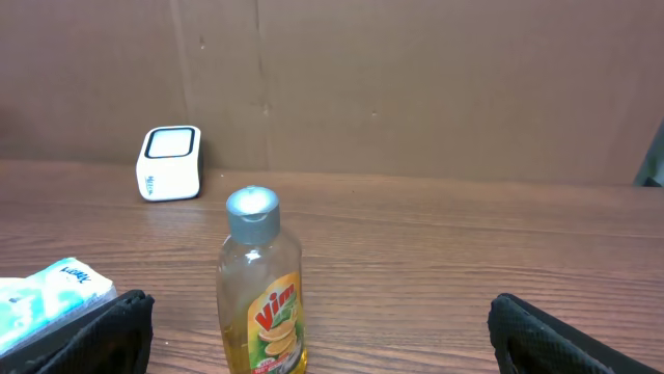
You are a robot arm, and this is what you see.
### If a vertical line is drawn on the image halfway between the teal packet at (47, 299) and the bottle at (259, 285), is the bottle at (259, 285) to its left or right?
right

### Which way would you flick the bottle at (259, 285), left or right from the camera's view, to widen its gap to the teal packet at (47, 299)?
right

